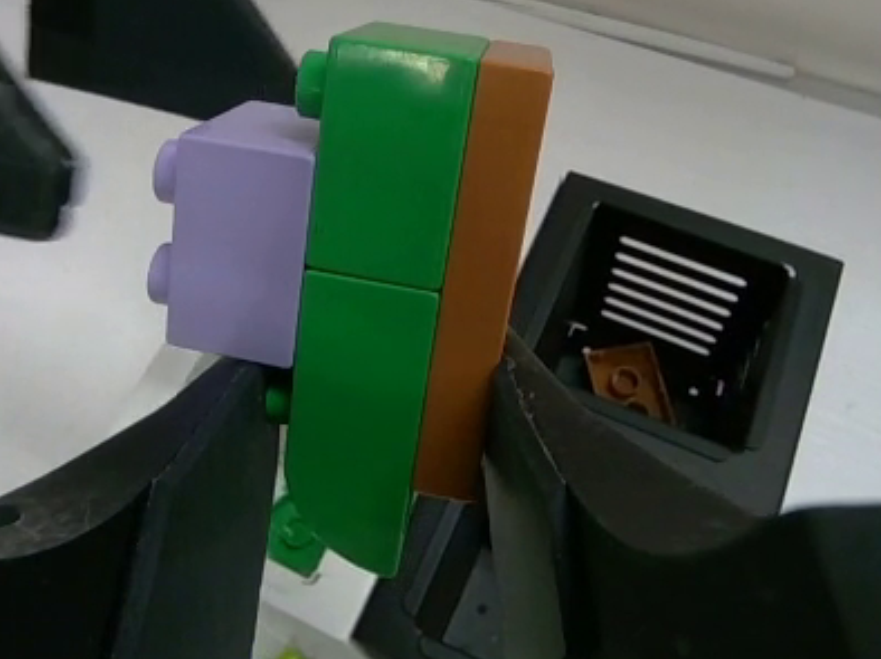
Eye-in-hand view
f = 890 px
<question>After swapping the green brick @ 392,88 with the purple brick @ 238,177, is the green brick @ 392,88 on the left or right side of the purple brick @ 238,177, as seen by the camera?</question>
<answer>Left</answer>
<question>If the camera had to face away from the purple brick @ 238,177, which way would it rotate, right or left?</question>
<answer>Right</answer>
